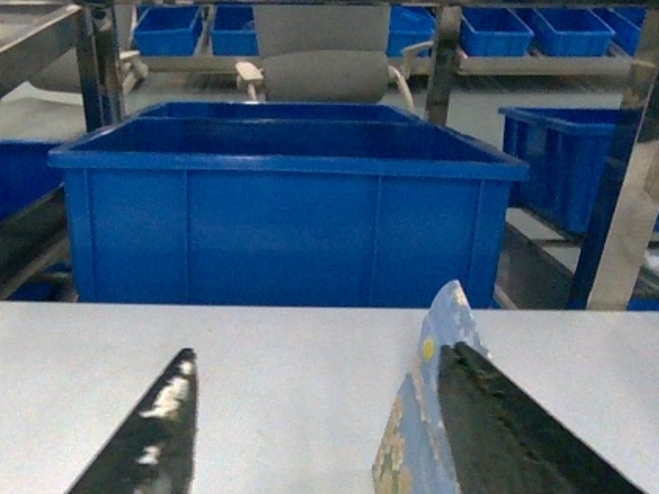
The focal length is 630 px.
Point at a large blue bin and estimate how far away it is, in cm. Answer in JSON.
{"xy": [195, 212], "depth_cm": 62.6}
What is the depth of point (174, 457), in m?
0.080
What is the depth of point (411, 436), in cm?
33.7
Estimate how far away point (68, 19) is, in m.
1.093
